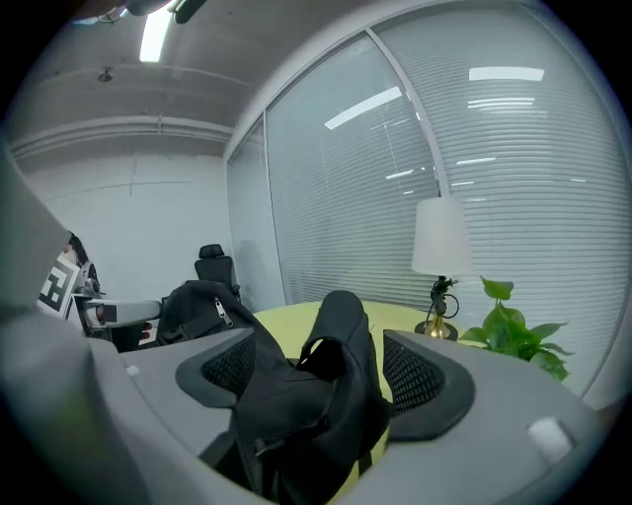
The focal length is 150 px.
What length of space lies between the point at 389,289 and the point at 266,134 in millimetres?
1590

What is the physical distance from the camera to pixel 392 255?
635 millimetres

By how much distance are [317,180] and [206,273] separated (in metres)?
1.916

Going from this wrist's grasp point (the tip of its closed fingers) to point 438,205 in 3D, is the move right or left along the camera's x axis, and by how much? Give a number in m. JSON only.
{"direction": "right", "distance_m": 0.287}

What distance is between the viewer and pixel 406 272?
60.0cm

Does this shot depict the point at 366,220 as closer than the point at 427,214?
No

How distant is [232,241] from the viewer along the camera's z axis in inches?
76.79

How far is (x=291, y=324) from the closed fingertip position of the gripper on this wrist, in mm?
583

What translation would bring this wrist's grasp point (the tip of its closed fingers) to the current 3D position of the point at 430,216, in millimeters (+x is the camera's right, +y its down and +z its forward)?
(275, -141, 193)

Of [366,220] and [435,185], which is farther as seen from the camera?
[366,220]

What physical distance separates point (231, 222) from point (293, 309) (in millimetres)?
1727

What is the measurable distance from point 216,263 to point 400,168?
7.411 feet

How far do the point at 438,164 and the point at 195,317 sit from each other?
0.857 metres

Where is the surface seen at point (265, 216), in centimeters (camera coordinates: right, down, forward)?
(-46.1, -33.0, 127.5)

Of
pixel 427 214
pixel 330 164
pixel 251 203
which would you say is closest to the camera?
pixel 427 214

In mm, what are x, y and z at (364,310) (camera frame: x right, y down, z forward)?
(224, 266, 653)

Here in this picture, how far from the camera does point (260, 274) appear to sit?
1.486 meters

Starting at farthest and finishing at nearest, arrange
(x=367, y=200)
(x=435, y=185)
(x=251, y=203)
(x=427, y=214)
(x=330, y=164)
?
(x=251, y=203) > (x=330, y=164) > (x=367, y=200) > (x=435, y=185) > (x=427, y=214)

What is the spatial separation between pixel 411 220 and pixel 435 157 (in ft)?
0.930

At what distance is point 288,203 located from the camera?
3.446 ft

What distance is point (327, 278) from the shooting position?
907 millimetres

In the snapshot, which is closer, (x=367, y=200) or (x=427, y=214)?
(x=427, y=214)

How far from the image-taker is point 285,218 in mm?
1091

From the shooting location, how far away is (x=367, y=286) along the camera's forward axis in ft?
2.412

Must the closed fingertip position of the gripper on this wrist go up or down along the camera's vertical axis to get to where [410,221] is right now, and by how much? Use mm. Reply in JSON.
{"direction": "up", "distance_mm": 188}

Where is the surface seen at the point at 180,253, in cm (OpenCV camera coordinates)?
(-186.5, 0.9, 162.3)

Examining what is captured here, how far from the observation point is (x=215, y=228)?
6.271ft
